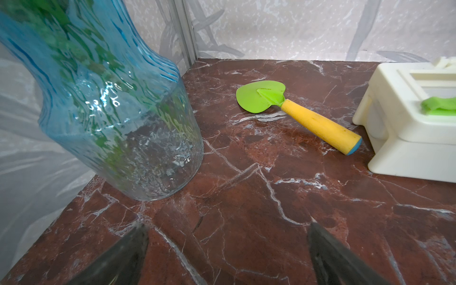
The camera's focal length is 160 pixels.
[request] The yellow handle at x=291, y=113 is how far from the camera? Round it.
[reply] 9 inches
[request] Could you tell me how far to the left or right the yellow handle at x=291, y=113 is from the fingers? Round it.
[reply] right by 4 inches
